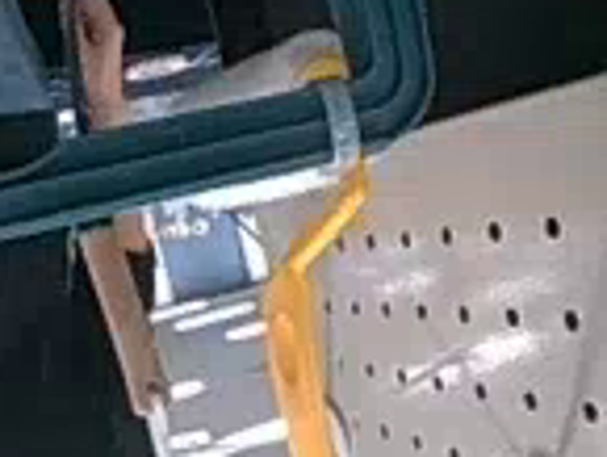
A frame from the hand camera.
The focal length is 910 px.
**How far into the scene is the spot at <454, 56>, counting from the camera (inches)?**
13.1 inches

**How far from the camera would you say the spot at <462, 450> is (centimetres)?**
34.7 centimetres

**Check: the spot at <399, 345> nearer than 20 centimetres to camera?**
Nope

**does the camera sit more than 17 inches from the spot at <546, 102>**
Nope

